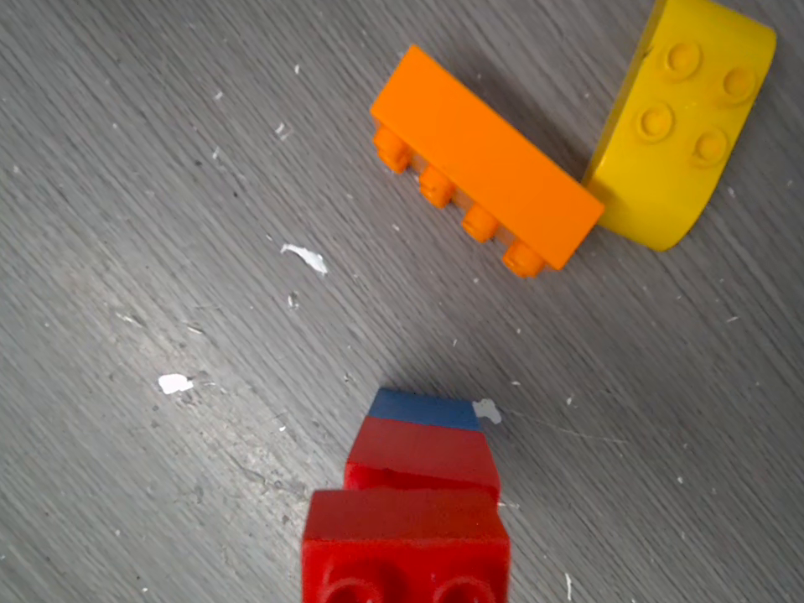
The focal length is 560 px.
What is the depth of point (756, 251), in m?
0.17
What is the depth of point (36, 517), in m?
0.20
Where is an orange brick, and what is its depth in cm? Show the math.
Location: (472, 158)
Endpoints: (383, 89), (574, 251)
Size in pixels = √((574 - 383)² + (251 - 89)²) = 250 px
True size ≈ 6.2 cm
Depth = focal length · true size / size in pixels = 560 · 6.2 / 250 = 13.9 cm
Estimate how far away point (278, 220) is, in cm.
17.9
